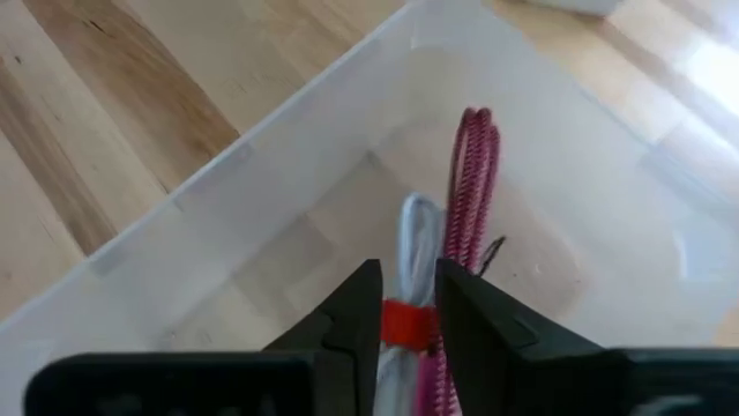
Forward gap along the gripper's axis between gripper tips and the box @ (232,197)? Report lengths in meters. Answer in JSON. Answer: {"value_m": 0.073}
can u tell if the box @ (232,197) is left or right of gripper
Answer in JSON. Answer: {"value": "left"}
